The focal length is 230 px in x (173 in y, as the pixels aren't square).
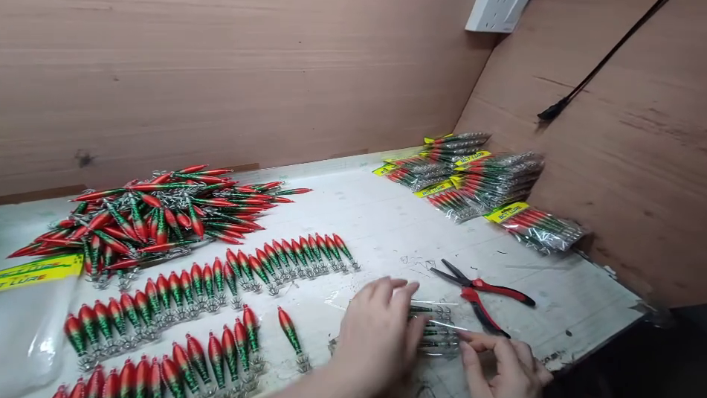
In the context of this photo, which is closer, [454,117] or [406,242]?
[406,242]

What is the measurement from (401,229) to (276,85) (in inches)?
15.05

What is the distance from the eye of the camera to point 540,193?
0.453m

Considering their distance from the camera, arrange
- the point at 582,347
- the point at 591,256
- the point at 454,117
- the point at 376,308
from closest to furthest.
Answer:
the point at 376,308 → the point at 582,347 → the point at 591,256 → the point at 454,117

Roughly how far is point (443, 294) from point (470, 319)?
5.5cm

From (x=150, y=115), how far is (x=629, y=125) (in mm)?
682

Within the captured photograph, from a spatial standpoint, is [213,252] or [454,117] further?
[454,117]

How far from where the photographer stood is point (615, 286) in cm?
36.3

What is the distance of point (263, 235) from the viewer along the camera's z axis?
0.434 metres

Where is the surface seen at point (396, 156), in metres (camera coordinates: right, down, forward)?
(0.115, -0.147, 0.624)

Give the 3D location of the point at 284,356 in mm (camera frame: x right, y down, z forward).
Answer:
(-87, 264, 278)

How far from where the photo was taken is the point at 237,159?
472 millimetres

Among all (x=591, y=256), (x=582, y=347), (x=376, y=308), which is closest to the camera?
(x=376, y=308)

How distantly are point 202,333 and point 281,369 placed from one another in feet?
0.397

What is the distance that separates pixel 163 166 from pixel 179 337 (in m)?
0.356

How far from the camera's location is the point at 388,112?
0.491m

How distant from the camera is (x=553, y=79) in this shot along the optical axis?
1.234 feet

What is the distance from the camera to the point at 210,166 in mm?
468

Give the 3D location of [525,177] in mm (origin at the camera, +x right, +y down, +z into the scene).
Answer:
(335, -55, 441)

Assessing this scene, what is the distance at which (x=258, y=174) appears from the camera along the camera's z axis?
525 mm

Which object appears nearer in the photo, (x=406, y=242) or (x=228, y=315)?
(x=228, y=315)

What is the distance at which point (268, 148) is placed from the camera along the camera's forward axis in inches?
18.67

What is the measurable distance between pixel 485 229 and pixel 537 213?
10.4cm
